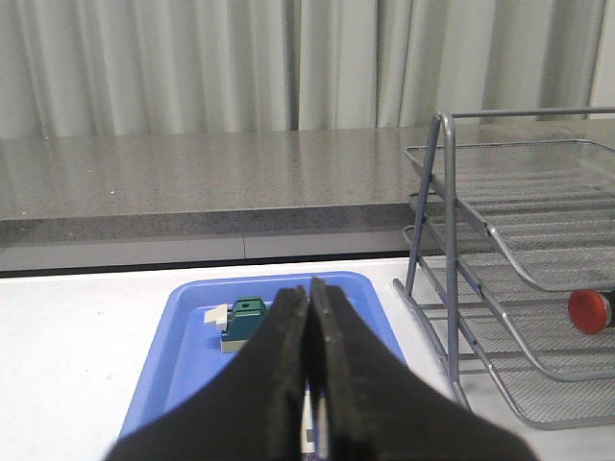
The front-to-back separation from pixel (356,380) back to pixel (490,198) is 19in.
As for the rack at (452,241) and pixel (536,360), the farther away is the rack at (452,241).
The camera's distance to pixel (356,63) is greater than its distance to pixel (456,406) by 44in.
